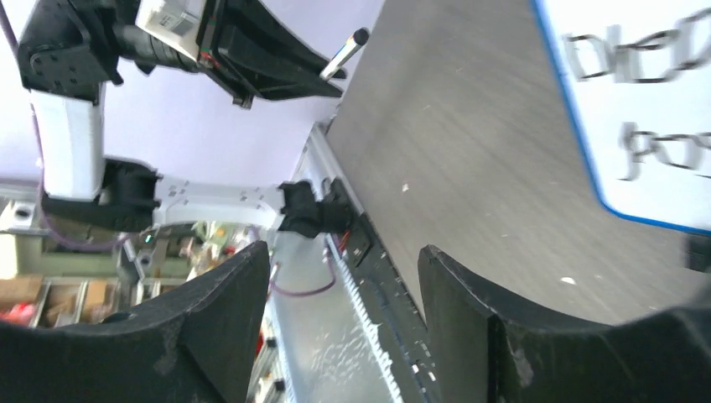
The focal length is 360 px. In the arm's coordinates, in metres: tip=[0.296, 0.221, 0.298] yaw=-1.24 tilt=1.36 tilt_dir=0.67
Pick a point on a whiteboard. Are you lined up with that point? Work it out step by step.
Whiteboard: at (630, 45)
Spot straight below the gripper: (635, 282)
Gap right in the image ~ 0.074 m
Gap up in the image ~ 0.114 m
Image right, in the arm's axes = (cos(yaw), sin(yaw)) = (cos(-1.24), sin(-1.24)) = (0.325, -0.946)
Image up, in the arm's axes = (-sin(yaw), cos(yaw)) = (0.946, 0.325)
Move = gap right * image right + gap up * image up = 0.074 * (0.325, -0.946) + 0.114 * (0.946, 0.325) = (0.132, -0.033) m
Goal = tip + move = (0.296, 0.221) + (0.132, -0.033) = (0.428, 0.188) m
Length of the move = sqrt(0.132**2 + (-0.033)**2) = 0.136 m
Lined up (within 0.02 m)? 0.136 >= 0.02, so no
